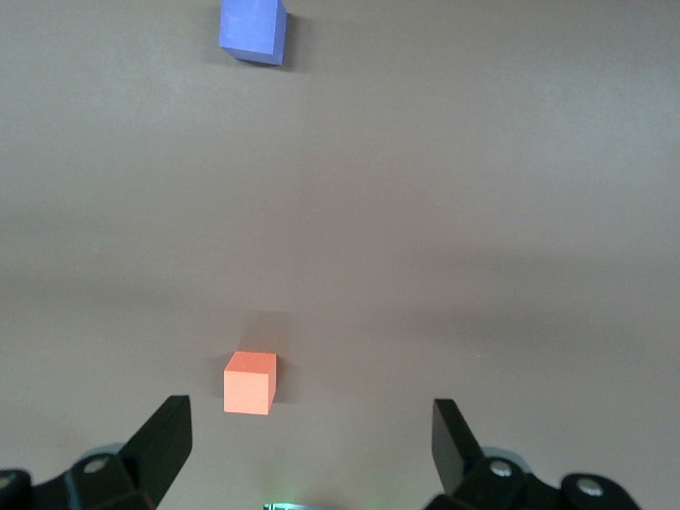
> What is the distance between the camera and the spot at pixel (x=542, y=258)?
55.7 centimeters from the camera.
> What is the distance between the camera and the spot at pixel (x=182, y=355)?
60.3 centimeters from the camera.
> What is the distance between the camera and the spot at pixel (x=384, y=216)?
54.6 centimeters from the camera.
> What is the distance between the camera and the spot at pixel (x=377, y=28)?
48.9 centimeters from the camera.
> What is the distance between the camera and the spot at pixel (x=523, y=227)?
54.7 centimeters from the camera.
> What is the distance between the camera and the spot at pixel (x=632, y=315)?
57.5 centimeters from the camera.
